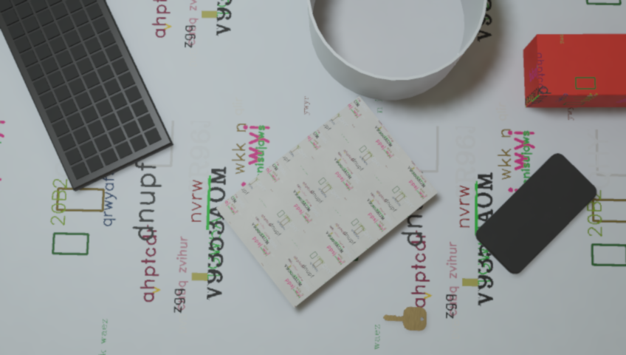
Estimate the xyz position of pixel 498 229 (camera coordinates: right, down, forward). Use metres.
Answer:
(0.221, 0.062, 1.049)

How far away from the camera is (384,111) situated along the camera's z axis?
1.075 m

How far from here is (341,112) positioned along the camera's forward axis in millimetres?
1052

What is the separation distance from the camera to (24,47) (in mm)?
1067

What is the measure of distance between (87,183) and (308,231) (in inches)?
10.62

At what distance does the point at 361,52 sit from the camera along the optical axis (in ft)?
3.545

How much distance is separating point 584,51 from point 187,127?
476mm

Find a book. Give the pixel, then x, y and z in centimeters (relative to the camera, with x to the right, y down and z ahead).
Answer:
(326, 201), at (1.6, 2.8, 103.8)

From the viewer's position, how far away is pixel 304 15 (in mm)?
1090

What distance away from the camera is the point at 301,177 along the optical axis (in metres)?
1.041

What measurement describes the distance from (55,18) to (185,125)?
8.05 inches

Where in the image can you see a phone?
(536, 214)

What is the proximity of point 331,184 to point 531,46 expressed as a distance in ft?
0.945

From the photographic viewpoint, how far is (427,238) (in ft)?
3.462

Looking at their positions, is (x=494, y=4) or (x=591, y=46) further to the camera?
(x=494, y=4)

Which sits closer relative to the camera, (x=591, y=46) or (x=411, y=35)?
(x=591, y=46)

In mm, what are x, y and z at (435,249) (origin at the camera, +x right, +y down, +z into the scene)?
(147, 86, 1054)

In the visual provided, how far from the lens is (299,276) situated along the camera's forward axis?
1.026 m
